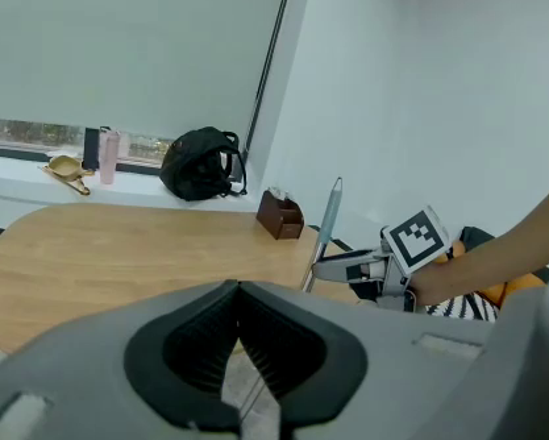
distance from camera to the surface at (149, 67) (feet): 2
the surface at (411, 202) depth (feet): 5
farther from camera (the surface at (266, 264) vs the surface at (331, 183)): surface at (331, 183)
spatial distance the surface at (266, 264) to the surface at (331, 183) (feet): 3
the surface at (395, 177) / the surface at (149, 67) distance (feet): 6
